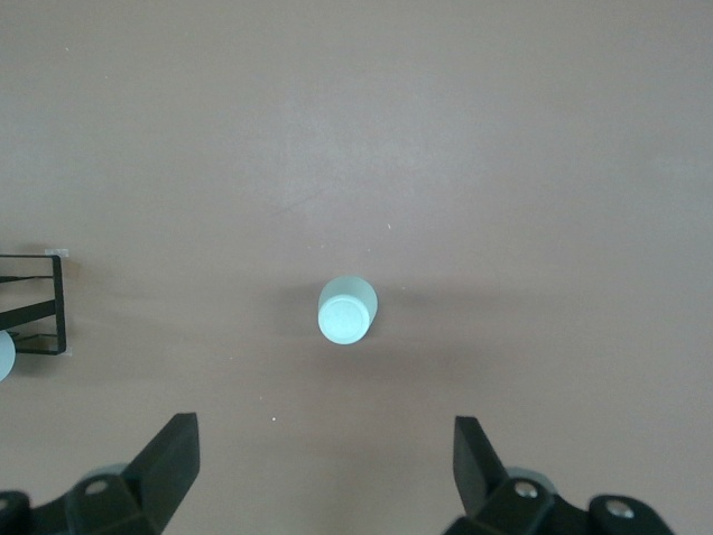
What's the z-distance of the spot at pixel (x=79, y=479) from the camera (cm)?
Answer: Approximately 60.7 cm.
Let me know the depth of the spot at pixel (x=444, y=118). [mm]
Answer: Approximately 527 mm.
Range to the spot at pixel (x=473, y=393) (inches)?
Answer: Approximately 22.4 in.
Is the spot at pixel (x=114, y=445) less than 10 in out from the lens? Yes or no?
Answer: No.
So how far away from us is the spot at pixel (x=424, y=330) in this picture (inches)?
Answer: Approximately 22.1 in.
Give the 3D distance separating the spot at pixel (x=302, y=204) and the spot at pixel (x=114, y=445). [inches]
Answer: Approximately 16.8 in.
